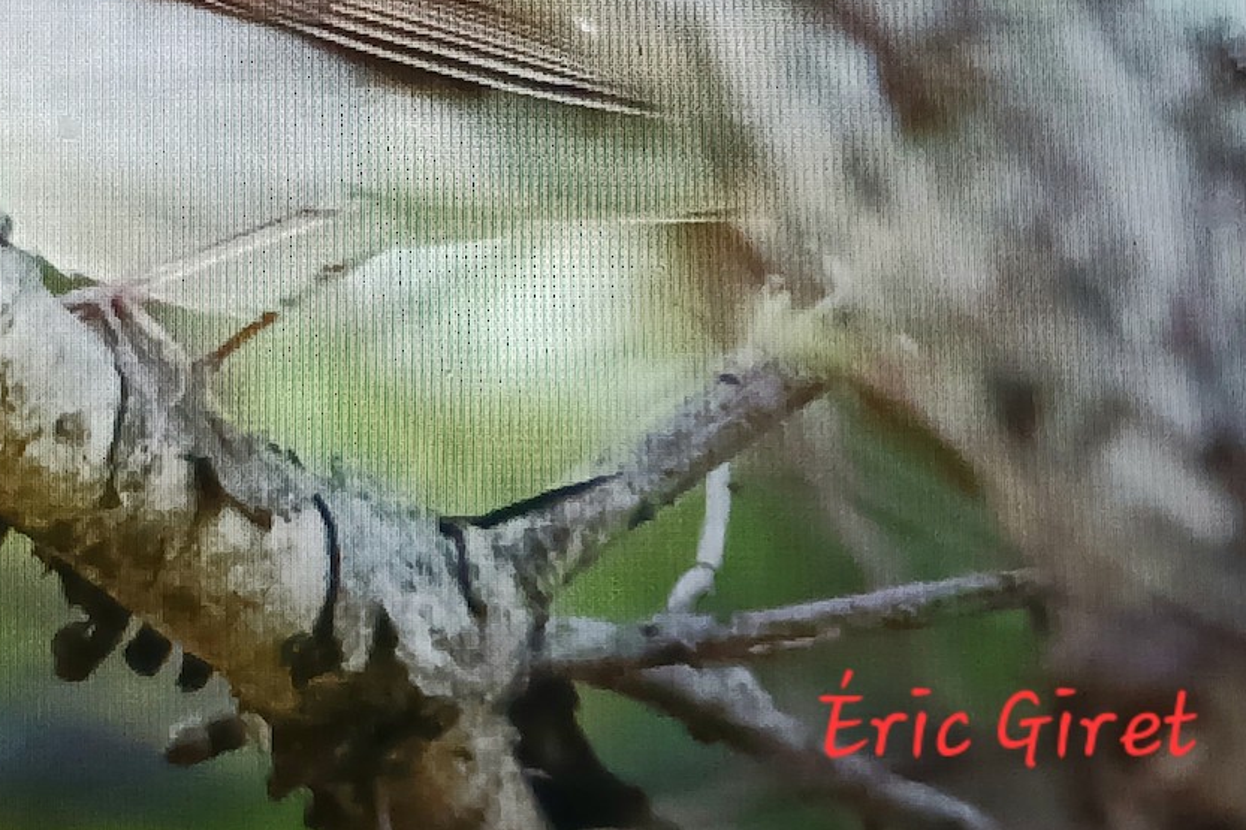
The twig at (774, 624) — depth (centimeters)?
That's 31.7cm.
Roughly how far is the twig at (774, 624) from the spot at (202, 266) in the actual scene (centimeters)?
About 8.9cm apart.
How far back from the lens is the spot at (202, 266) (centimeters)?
Roughly 31.7cm.
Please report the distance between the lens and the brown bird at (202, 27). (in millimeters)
I'd estimate 324mm.
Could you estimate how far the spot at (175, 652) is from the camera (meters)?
It's 0.313m away.
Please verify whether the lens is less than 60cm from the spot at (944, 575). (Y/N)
Y
